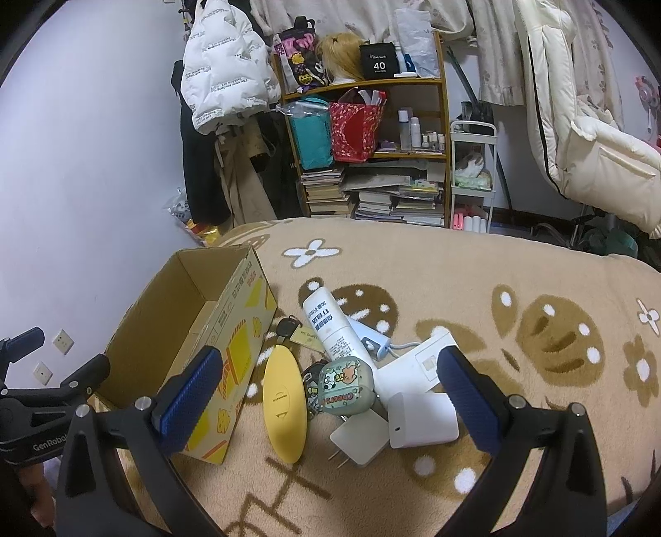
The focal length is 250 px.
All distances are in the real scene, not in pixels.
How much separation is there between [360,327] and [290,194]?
3.528 ft

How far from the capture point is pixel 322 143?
3.186 feet

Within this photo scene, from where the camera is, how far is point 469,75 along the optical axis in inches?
30.88

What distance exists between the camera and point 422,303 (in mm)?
337

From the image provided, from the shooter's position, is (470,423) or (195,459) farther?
(195,459)

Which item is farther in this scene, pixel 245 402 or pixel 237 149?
pixel 237 149

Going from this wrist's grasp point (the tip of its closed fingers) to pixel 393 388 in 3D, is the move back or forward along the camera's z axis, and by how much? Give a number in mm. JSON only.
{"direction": "forward", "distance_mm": 103}

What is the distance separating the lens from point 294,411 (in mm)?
234

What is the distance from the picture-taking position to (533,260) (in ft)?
1.17

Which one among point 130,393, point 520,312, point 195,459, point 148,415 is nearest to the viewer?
point 148,415

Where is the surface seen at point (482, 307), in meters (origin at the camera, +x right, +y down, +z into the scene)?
(0.211, 0.047, 0.307)

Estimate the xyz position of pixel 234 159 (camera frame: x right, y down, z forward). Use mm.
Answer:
(-438, -526, 1031)

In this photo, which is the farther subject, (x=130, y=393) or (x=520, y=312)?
(x=520, y=312)

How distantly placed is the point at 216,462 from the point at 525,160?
5.083 feet

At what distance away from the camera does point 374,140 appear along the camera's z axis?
92.4 cm

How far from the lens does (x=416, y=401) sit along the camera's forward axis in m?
0.20

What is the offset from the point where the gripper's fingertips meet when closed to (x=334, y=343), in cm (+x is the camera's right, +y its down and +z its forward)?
(0.4, 4.2, 15.3)

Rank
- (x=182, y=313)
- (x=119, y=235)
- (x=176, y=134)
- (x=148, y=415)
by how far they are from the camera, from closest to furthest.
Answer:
(x=148, y=415) < (x=182, y=313) < (x=119, y=235) < (x=176, y=134)

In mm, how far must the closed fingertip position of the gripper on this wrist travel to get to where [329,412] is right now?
134

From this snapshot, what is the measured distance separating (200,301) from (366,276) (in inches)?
10.95

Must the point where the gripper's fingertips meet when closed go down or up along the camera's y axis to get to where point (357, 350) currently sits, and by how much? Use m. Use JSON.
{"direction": "down", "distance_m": 0.048}

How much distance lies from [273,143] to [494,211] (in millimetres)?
1229

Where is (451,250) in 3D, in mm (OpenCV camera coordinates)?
(217, -42, 419)

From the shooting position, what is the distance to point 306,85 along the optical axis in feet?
2.85

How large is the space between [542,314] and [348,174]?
1042 mm

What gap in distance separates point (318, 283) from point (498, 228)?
1.22m

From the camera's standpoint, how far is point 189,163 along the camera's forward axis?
0.95 metres
